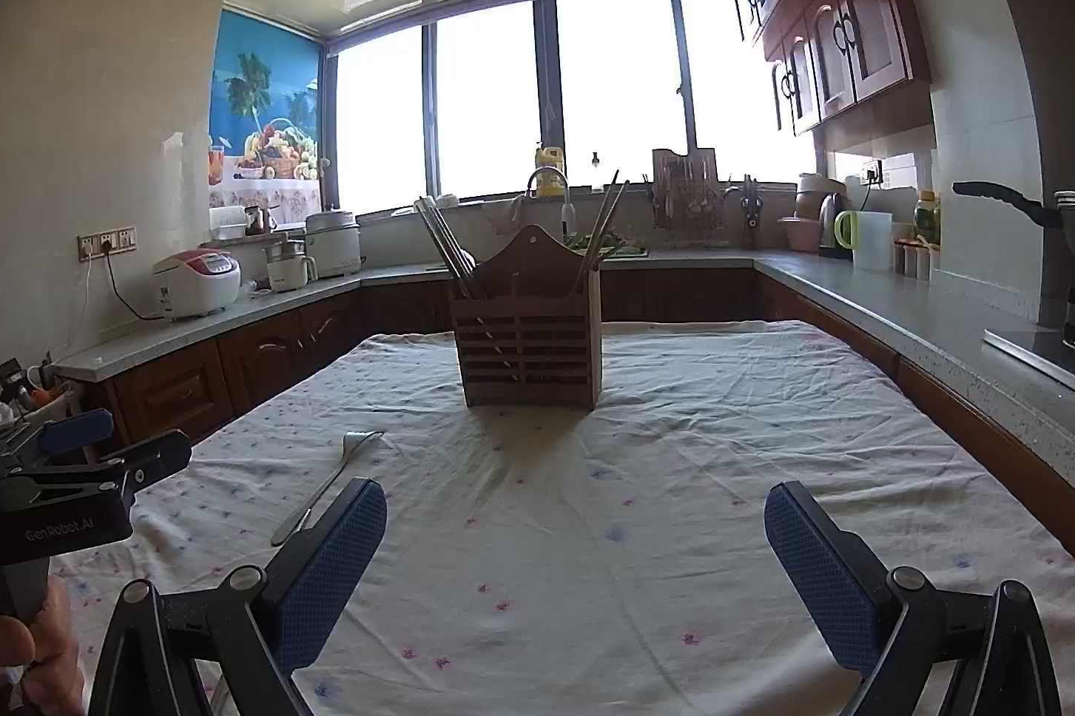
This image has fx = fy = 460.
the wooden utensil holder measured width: 153 mm.
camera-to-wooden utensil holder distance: 457 mm.
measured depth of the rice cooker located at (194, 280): 1022 mm.
